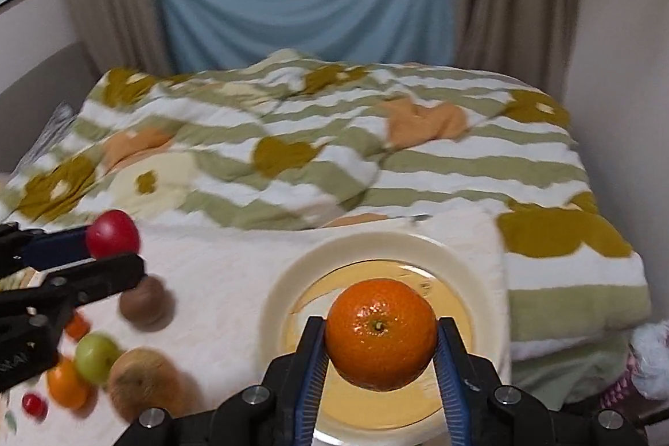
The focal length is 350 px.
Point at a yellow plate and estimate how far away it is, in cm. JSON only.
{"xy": [356, 419], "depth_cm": 24.1}
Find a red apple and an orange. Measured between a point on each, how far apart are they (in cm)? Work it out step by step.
Red apple: at (111, 235), depth ≈ 13.1 cm
Orange: at (382, 330), depth ≈ 10.3 cm
Gap across the image ≈ 13.0 cm
Depth gap = 13.1 − 10.3 = 2.8 cm
Straight-line distance = √(gap across the image² + depth gap²) = √(13.0² + 2.8²) = 13.3 cm
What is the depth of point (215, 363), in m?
0.279
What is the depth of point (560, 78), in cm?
107.3
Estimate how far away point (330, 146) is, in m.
0.720
